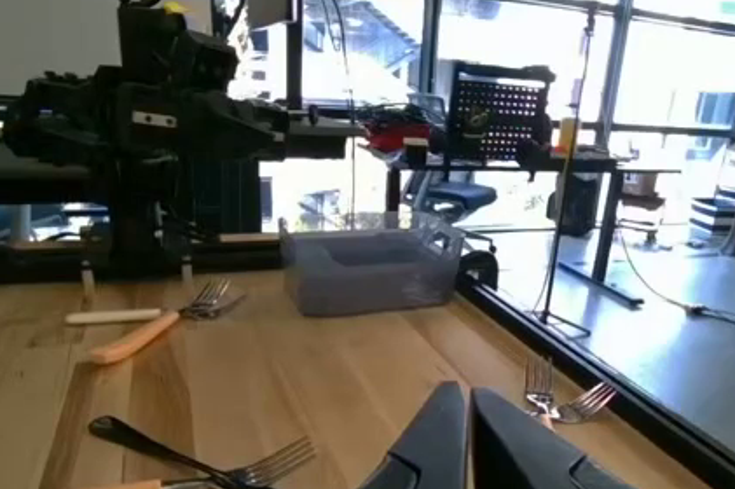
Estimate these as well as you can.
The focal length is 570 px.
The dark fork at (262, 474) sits 0.290 metres from the gripper's fingertips.
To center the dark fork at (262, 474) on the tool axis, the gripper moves 0.115 metres left and 0.169 metres down.
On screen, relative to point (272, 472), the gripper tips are higher.
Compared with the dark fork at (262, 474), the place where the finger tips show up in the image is higher.
